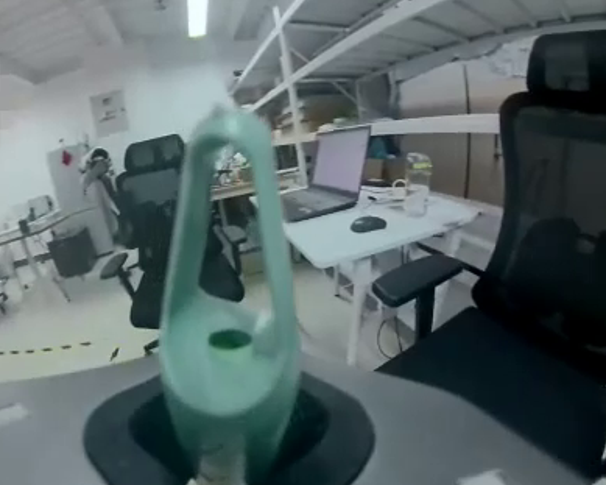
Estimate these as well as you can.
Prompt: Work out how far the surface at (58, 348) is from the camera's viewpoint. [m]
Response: 0.988 m, roughly.

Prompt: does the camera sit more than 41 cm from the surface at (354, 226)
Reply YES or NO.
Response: YES.

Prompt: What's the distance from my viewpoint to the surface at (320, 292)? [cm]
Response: Around 166.9 cm.

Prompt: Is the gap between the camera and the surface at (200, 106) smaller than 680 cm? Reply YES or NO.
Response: YES.

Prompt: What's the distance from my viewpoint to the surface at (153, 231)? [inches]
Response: 42.8 in from the camera.

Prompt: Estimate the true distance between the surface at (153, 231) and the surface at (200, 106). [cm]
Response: Estimated: 257.4 cm.

